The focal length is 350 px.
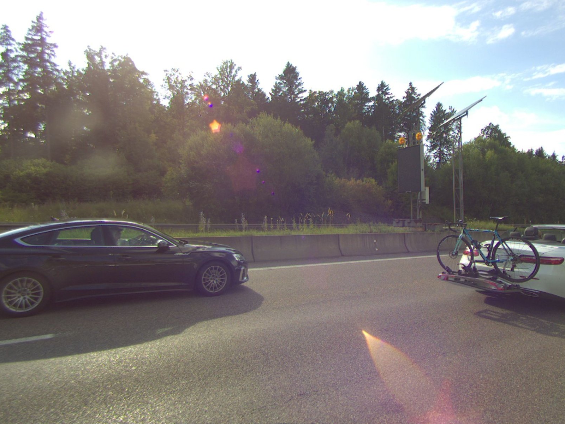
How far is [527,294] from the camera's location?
5050mm

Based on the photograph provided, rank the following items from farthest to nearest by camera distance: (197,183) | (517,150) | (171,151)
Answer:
(517,150) > (171,151) > (197,183)

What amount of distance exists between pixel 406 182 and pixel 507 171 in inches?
1928

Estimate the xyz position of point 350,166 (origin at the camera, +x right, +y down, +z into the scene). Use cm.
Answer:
(1300, -843, 6665)

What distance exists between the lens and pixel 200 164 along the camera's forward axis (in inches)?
1261

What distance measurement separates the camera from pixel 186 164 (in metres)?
32.6

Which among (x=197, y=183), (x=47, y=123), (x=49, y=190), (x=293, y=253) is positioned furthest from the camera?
(x=47, y=123)

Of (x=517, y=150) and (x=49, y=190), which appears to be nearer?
(x=49, y=190)

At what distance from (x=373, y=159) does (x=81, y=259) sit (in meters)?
57.7

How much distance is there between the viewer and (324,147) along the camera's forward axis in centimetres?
6676

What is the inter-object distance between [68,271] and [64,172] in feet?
123

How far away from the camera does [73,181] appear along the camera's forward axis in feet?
120

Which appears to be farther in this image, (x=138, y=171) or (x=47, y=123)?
(x=47, y=123)

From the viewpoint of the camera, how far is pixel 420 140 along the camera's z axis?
52.1 feet

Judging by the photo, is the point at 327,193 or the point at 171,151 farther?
the point at 171,151

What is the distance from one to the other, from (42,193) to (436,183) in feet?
167

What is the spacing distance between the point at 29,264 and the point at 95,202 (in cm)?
2922

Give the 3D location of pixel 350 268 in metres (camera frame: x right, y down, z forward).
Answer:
(1.86, 1.48, 9.49)

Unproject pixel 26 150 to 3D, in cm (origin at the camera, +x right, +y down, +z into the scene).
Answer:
(-5156, -1195, 7121)

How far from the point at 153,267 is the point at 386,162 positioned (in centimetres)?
5375

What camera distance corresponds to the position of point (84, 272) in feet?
17.3

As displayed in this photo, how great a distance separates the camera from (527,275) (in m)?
5.05

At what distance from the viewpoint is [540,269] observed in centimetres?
511
